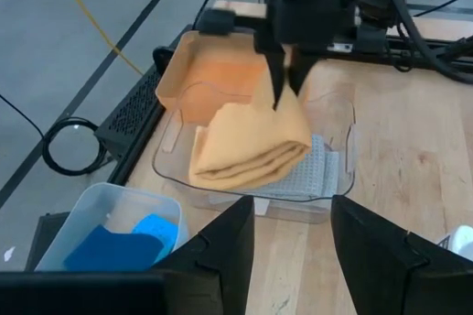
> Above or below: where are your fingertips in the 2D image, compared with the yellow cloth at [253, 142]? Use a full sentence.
In the 2D image, the fingertips are below the yellow cloth at [253, 142].
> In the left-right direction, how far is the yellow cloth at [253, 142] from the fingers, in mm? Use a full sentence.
Lining my fingers up with the yellow cloth at [253, 142] takes a sideways move of 23 millimetres left.
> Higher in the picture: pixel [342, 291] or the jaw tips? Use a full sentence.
In the picture, the jaw tips appear higher than pixel [342, 291].
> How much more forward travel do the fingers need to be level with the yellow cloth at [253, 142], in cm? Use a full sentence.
In the pointing direction, the distance still to close between the jaws and the yellow cloth at [253, 142] is 25.8 centimetres.
